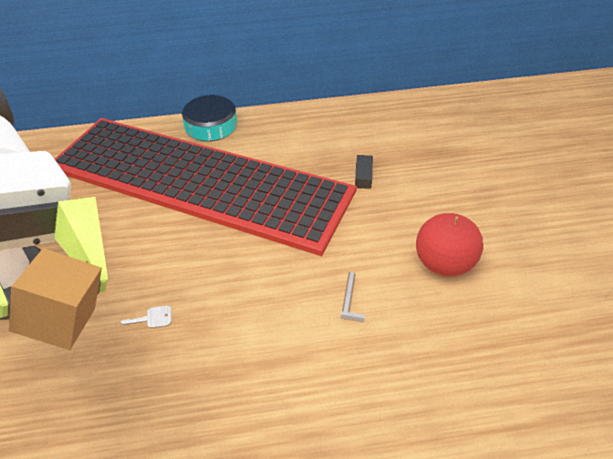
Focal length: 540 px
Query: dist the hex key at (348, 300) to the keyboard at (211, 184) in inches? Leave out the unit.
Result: 10
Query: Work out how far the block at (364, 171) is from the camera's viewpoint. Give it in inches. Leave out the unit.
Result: 30
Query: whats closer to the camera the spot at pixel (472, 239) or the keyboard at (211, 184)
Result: spot at pixel (472, 239)
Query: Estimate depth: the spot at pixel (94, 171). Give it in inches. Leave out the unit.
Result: 30
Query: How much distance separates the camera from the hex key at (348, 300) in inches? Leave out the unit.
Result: 24
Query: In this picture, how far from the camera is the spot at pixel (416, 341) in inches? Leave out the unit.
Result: 23
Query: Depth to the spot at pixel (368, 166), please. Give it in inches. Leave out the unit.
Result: 30
